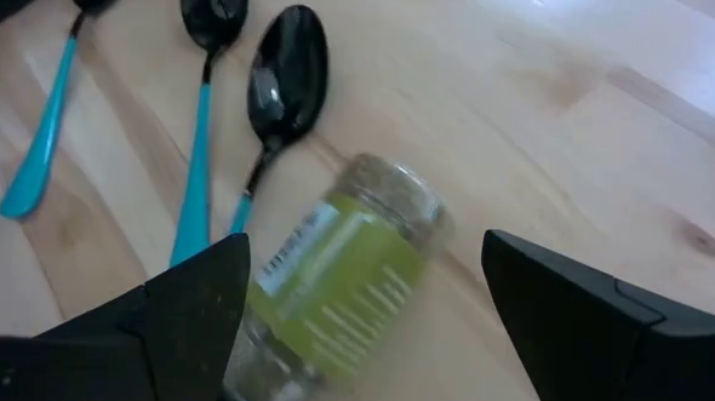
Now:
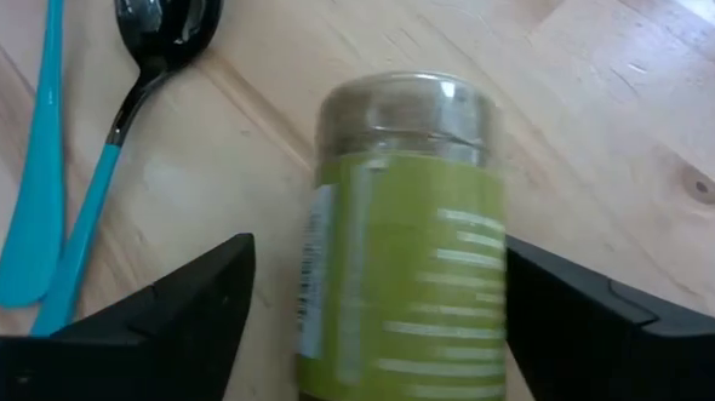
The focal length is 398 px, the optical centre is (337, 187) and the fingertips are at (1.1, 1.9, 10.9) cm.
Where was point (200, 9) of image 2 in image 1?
[310, 107]
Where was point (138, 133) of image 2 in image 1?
[261, 191]
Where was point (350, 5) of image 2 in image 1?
[418, 98]
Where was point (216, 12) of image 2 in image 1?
[320, 107]
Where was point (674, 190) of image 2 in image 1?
[677, 242]
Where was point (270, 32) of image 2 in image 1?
[356, 118]
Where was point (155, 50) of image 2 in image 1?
[274, 130]
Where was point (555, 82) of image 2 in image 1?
[580, 156]
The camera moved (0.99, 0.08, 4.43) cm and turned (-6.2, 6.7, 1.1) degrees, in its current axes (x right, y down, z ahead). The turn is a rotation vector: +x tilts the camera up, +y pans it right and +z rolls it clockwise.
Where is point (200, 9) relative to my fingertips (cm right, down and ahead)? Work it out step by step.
Same point in image 1: (310, 107)
Lens distortion: small
Corrected for the turn = (310, 107) rotated by (6.2, -6.7, -1.1) degrees = (259, 60)
Disparity in x = 259 - 200 = 59 px
Pixels from centre = 259 - 337 = -78 px
Depth = (focal length * move right - pixels from centre * move ahead) / disparity = (398 * 0.99 - (-78) * 4.43) / 59 = (394.02 - (-345.54)) / 59 = 739.56 / 59 = 12.5 cm
Right of the camera = (x - centre x) * depth / focal length = (200 - 337) * 12.5 / 398 = -4.3 cm
Down from the camera = (y - centre y) * depth / focal length = (9 - 187) * 12.5 / 398 = -5.6 cm
Offset = (right, down, depth) - fingertips = (-4.3, -5.6, 12.5) - (1.1, 1.9, 10.9) = (-5.4, -7.5, 1.6) cm
Between the fingers? no
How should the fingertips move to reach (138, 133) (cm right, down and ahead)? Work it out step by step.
Same point in image 1: (261, 191)
Lens distortion: small
Corrected for the turn = (261, 191) rotated by (6.2, -6.7, -1.1) degrees = (211, 149)
Disparity in x = 211 - 138 = 73 px
Pixels from centre = 211 - 337 = -126 px
Depth = (focal length * move right - pixels from centre * move ahead) / disparity = (398 * 0.99 - (-126) * 4.43) / 73 = (394.02 - (-558.18)) / 73 = 952.2 / 73 = 13.0 cm
Right of the camera = (x - centre x) * depth / focal length = (138 - 337) * 13.0 / 398 = -6.5 cm
Down from the camera = (y - centre y) * depth / focal length = (133 - 187) * 13.0 / 398 = -1.8 cm
Offset = (right, down, depth) - fingertips = (-6.5, -1.8, 13.0) - (1.1, 1.9, 10.9) = (-7.6, -3.7, 2.1) cm
Between the fingers? no
